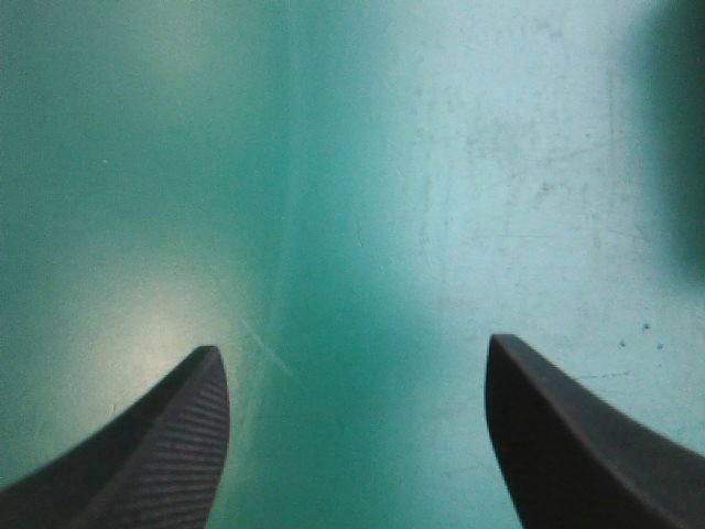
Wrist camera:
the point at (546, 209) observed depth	26.4 cm
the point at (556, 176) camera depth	26.6 cm
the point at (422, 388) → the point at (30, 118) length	24.3 cm
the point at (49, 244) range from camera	27.9 cm
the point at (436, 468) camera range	25.5 cm
